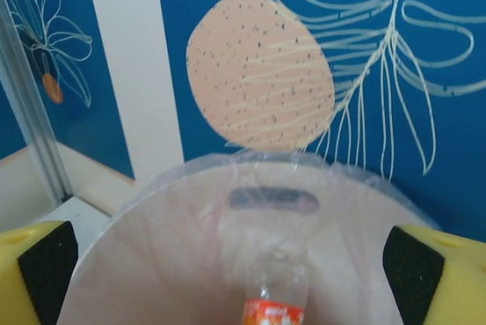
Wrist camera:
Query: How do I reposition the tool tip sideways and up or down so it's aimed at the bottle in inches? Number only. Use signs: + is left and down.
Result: [-2.0, 9.6]
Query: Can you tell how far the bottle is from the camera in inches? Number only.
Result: 14.0
